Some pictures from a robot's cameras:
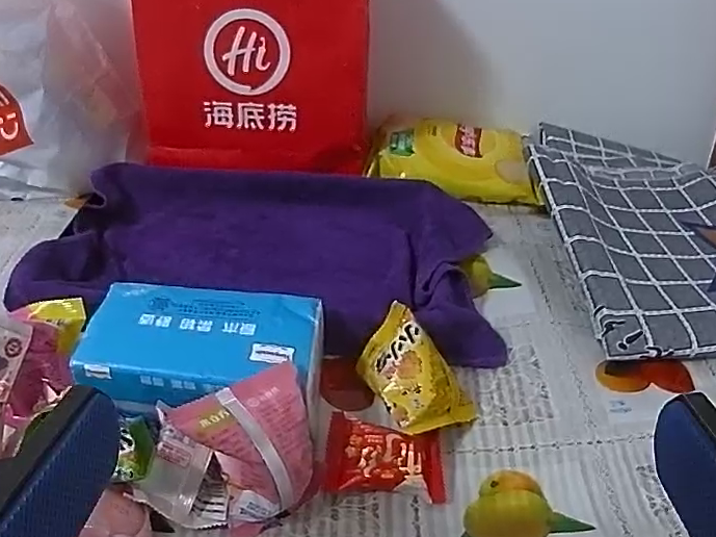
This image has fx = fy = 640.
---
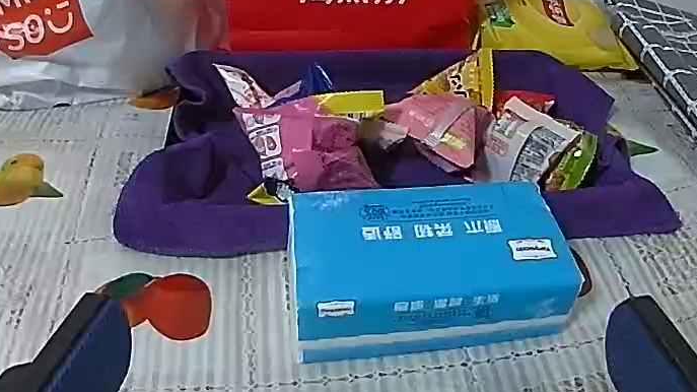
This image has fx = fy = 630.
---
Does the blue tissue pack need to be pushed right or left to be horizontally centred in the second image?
left

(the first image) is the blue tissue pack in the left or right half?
left

